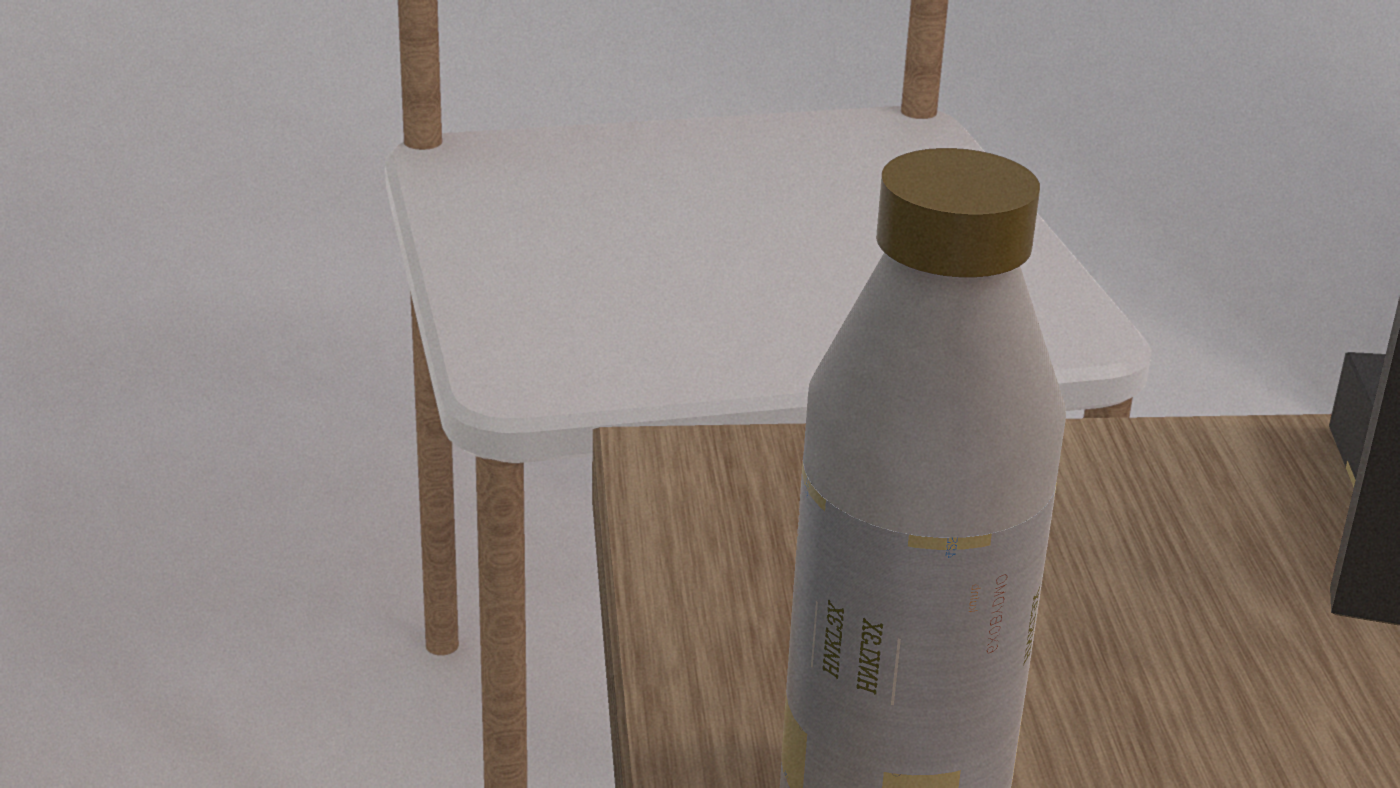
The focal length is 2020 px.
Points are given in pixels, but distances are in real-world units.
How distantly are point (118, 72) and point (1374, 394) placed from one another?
2.439 meters

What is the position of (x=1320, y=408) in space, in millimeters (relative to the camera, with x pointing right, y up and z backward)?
(644, -15, -2096)

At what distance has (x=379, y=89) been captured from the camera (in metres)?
2.747

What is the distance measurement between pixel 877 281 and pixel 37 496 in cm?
162.5

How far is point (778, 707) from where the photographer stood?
19.49 inches

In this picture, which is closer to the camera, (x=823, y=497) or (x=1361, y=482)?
(x=1361, y=482)

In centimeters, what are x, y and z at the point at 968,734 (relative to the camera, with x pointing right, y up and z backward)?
(5.6, -7.1, -42.1)

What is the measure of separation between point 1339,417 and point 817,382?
0.264m

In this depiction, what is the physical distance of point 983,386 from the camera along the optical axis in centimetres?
38.3

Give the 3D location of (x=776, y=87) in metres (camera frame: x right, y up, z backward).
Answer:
(0.106, 0.425, -2.803)

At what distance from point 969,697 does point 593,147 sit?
1.093 metres

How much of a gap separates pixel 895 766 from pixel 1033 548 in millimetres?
56

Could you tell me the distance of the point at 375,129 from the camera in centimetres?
263.1

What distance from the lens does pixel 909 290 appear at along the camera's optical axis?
0.383 m

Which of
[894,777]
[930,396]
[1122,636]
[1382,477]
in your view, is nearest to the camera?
[1382,477]

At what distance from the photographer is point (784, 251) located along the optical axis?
4.389ft

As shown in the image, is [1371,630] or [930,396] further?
[1371,630]

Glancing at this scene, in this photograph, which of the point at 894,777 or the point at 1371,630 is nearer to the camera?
the point at 894,777

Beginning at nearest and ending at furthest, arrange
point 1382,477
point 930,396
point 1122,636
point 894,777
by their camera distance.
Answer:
point 1382,477, point 930,396, point 894,777, point 1122,636

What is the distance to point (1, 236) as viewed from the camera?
2.330 meters

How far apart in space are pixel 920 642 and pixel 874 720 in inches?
0.91

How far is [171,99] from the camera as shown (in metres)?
2.693

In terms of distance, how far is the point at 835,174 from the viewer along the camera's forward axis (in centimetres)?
144.7
